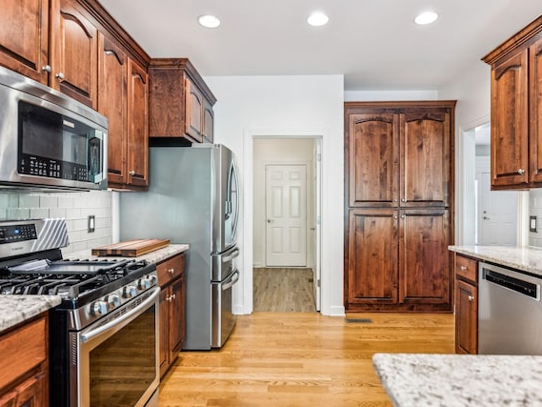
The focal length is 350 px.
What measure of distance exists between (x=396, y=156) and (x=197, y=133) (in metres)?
2.13

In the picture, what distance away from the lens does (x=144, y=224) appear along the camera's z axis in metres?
2.85

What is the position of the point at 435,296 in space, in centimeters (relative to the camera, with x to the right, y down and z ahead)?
(180, 102, 379)

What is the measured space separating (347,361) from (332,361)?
109 millimetres

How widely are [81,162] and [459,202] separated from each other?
356 centimetres

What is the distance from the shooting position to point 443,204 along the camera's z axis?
12.4 ft

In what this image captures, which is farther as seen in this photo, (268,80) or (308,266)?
(308,266)

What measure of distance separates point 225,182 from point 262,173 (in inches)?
141

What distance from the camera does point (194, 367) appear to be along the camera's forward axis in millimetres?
2584

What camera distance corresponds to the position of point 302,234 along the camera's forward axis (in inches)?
257

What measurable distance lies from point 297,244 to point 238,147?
10.3ft

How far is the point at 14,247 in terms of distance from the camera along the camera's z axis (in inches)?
68.7

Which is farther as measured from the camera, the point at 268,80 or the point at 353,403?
the point at 268,80

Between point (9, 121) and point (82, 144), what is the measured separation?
457 mm

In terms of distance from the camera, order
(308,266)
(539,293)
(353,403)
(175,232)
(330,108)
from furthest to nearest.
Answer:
(308,266), (330,108), (175,232), (353,403), (539,293)

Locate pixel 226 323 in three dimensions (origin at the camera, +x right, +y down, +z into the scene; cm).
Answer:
(-39, 104, 303)

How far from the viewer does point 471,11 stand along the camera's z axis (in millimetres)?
2517

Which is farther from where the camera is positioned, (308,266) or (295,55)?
(308,266)

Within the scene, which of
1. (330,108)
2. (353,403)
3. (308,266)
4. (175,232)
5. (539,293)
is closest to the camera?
(539,293)

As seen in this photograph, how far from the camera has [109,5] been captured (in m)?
2.50

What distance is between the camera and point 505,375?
25.0 inches

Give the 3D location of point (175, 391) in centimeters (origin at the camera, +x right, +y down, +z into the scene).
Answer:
(-61, 121, 226)

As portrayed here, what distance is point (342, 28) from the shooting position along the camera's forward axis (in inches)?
110
